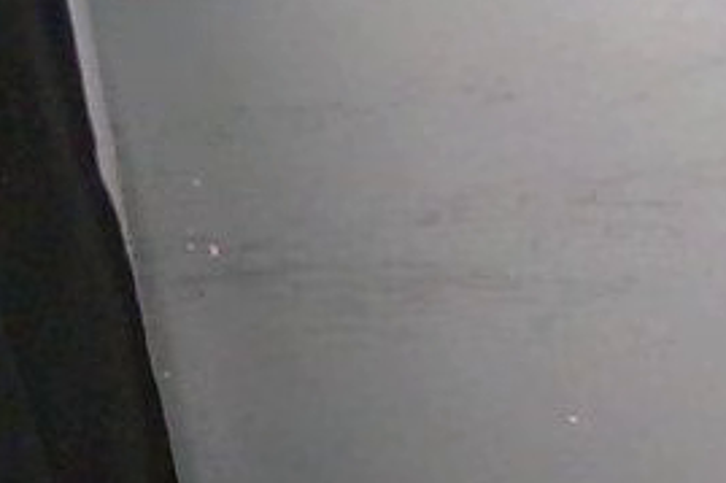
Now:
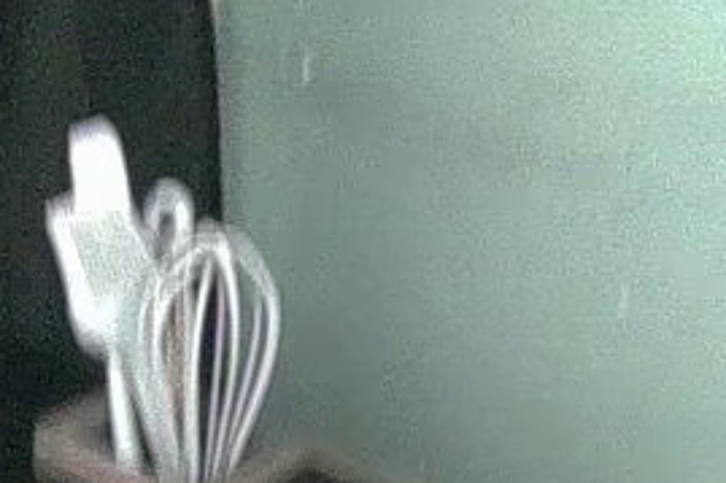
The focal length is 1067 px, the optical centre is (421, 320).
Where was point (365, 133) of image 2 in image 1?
[277, 300]
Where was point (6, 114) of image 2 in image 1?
out of view
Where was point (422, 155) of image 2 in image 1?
[335, 309]
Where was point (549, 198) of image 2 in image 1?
[468, 323]
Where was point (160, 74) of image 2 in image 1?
[66, 282]
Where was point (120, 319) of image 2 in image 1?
out of view
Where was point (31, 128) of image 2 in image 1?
out of view
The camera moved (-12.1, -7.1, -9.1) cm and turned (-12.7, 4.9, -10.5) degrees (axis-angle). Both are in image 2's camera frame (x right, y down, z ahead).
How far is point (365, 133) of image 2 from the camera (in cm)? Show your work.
Match in image 1: (277, 300)
Lens distortion: small
Without the rotation = (277, 300) rotated by (12.7, -4.9, 10.5) degrees = (205, 21)
Disparity in x = 205 − 365 = -160 px
Pixels from centre = 205 − 421 = -216 px
Depth = (focal length × move right − pixels from centre × move ahead) ÷ disparity = (1067 × (-12.1) − (-216) × (-9.1)) ÷ (-160) = (-12910.7 − 1965.6) ÷ (-160) = -14876.3 ÷ (-160) = 93.0 cm
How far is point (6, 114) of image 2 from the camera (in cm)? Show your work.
Match in image 1: out of view, so can't triangulate
Depth ≈ 89.9 cm
